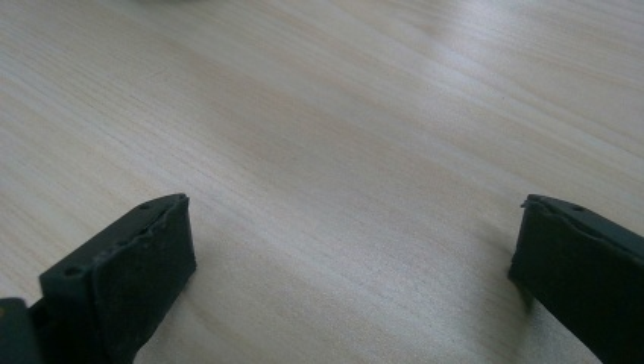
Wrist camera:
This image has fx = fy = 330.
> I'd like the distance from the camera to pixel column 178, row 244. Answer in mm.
approximately 75 millimeters
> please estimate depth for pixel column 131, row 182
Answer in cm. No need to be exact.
approximately 11 centimeters
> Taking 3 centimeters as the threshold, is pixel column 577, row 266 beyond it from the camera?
yes
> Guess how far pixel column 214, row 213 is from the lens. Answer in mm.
approximately 106 millimeters
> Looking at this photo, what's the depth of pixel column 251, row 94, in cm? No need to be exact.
approximately 13 centimeters
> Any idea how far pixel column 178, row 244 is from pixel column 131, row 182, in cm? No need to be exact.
approximately 5 centimeters
